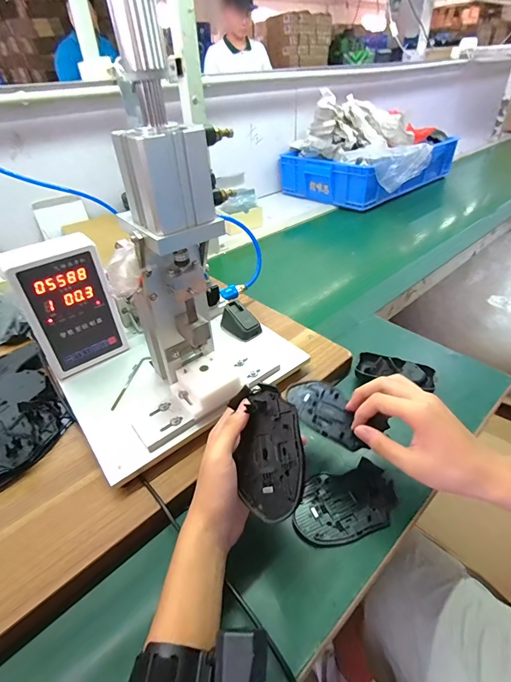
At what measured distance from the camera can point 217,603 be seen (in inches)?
12.18

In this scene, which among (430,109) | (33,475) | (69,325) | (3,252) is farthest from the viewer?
(430,109)

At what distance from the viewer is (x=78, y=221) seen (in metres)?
0.914

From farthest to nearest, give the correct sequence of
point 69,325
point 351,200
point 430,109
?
point 430,109 > point 351,200 > point 69,325

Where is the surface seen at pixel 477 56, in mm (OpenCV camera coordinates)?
(1132, -1461, 1710)

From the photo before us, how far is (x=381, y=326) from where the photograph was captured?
2.151 ft

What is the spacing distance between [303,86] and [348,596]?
1384 millimetres

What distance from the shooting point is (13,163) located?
2.583ft

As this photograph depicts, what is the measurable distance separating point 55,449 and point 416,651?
0.501m

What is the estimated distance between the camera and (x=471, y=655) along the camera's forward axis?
426mm

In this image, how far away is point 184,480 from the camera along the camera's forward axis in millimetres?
413

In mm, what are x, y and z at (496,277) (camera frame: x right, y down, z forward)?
(816, -221, 1189)

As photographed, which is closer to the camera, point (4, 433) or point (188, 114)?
point (4, 433)

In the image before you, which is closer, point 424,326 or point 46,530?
point 46,530

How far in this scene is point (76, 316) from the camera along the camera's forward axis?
485 mm

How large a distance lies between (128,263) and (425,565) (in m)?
0.528

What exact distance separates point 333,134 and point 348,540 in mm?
1186

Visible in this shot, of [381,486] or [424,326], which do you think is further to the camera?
[424,326]

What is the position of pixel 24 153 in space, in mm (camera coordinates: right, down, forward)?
(-539, -442, 794)

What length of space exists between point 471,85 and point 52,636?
257.4cm

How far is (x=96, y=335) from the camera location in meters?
0.515

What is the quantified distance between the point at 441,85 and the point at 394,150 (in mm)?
1345

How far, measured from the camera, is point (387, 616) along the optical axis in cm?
48.8
